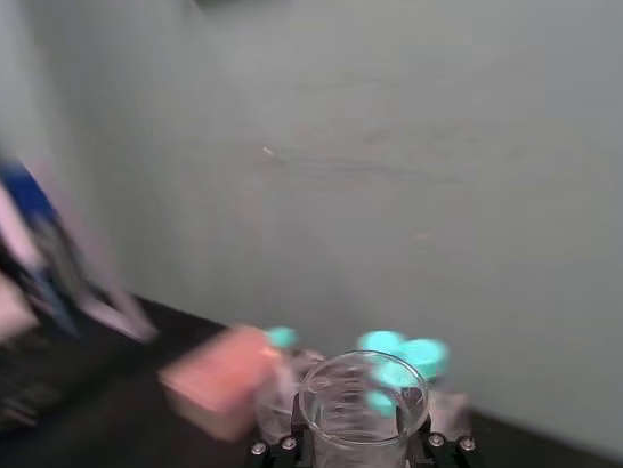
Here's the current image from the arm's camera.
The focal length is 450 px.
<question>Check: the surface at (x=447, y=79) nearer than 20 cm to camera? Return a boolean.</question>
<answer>False</answer>
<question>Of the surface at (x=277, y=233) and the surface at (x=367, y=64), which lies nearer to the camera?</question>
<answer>The surface at (x=367, y=64).</answer>
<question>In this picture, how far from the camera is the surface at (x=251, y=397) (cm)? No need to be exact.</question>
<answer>46 cm.</answer>
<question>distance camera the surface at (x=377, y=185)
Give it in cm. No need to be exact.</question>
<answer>55 cm.</answer>
